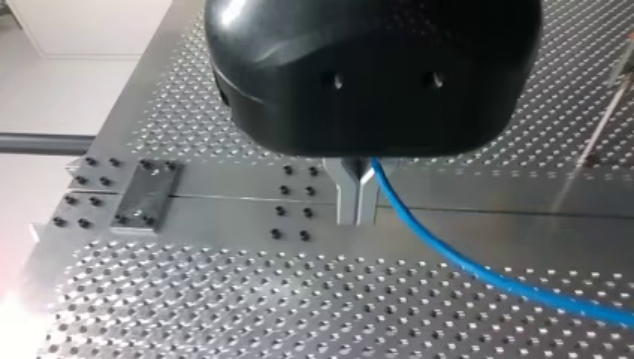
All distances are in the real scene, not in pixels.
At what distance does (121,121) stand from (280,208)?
0.267 m

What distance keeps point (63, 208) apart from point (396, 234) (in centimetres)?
37.1

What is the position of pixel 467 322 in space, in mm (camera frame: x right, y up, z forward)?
(129, -115, 406)

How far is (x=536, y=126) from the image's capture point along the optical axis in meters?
0.558

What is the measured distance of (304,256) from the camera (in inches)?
18.09

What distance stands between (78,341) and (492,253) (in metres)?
0.397

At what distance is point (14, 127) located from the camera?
5.493 ft

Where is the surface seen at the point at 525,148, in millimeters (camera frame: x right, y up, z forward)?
(238, 52, 534)

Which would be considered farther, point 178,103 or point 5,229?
point 5,229

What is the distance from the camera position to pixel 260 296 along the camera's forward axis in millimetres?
431

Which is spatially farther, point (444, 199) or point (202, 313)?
point (444, 199)

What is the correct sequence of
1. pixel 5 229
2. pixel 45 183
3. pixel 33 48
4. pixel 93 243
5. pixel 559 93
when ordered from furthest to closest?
pixel 33 48
pixel 45 183
pixel 5 229
pixel 559 93
pixel 93 243

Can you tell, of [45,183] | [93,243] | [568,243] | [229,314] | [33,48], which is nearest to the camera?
[229,314]

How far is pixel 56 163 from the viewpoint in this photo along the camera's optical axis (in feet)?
5.263

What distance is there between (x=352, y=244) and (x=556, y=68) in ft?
1.324

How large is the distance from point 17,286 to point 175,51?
0.402 metres

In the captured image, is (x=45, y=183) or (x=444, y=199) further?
(x=45, y=183)

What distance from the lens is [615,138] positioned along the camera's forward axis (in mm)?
539

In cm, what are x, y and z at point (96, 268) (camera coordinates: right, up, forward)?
(-22.8, -7.6, 46.0)

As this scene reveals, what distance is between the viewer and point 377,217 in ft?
1.586

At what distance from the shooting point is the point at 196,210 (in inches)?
19.75

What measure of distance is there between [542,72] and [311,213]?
1.269 ft

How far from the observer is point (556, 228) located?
1.523ft
